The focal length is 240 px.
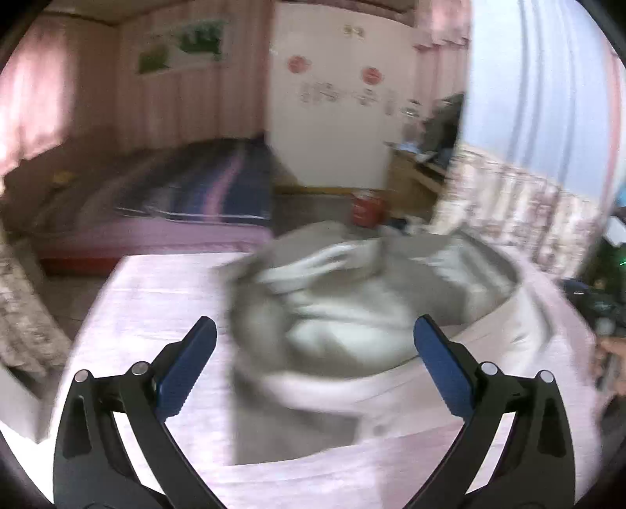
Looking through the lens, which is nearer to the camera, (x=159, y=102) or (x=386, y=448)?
(x=386, y=448)

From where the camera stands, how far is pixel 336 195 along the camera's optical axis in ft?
8.87

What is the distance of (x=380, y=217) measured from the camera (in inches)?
83.04

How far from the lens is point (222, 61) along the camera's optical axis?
2080mm

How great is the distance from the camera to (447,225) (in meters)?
0.59

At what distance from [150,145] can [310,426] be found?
3.51 m

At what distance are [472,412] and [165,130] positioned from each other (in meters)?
3.46

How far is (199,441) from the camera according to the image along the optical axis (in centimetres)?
17.2

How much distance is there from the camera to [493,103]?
362 mm

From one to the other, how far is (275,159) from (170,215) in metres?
1.57

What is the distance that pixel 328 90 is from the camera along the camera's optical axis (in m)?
2.05

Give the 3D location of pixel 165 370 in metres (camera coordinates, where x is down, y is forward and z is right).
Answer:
(0.040, 0.062, -0.049)

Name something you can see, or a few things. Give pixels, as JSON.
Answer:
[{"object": "grey garment", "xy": [352, 325]}]

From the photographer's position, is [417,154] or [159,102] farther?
[159,102]

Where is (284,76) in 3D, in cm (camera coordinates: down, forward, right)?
(-171.5, 191.9, -28.3)

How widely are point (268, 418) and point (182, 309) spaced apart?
0.21 metres

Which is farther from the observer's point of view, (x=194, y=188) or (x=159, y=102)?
(x=159, y=102)

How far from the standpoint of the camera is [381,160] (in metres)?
2.55
